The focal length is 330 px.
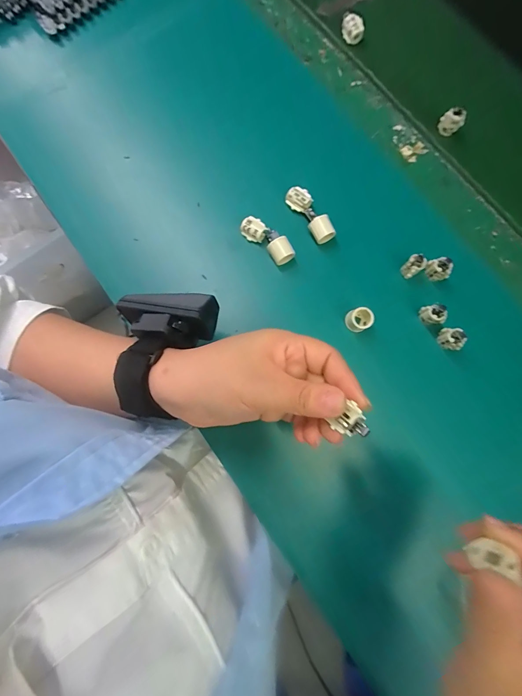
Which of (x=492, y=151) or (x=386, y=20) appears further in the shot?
(x=492, y=151)

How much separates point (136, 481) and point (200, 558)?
58 mm

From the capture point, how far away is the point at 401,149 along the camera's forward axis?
335 mm

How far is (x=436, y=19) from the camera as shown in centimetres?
40.7

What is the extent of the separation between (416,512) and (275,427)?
0.588 ft

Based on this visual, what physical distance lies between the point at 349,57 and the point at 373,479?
466 mm

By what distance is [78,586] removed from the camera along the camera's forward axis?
0.14m

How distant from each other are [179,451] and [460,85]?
0.60 metres

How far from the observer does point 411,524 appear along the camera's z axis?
33.7 centimetres

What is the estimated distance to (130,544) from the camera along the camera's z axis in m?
0.16

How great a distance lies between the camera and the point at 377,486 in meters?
0.37

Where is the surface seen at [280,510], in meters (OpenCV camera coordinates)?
(0.022, 0.190, 0.384)

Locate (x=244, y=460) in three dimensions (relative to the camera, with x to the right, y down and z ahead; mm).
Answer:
(-21, 143, 415)

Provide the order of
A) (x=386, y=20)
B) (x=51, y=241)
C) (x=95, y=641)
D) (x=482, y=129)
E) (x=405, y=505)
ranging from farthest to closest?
(x=51, y=241)
(x=482, y=129)
(x=386, y=20)
(x=405, y=505)
(x=95, y=641)

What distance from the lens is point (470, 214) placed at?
31.9 centimetres

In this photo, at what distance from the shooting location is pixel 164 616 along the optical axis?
15.6 centimetres

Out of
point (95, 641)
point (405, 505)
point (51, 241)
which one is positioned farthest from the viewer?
point (51, 241)

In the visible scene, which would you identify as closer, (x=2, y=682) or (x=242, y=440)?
(x=2, y=682)

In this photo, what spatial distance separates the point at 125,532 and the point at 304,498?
0.27 m

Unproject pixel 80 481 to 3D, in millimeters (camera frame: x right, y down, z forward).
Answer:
(-88, 65, 158)

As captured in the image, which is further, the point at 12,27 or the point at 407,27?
the point at 407,27

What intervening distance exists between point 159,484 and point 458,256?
1.079 feet

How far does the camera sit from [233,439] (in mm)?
422
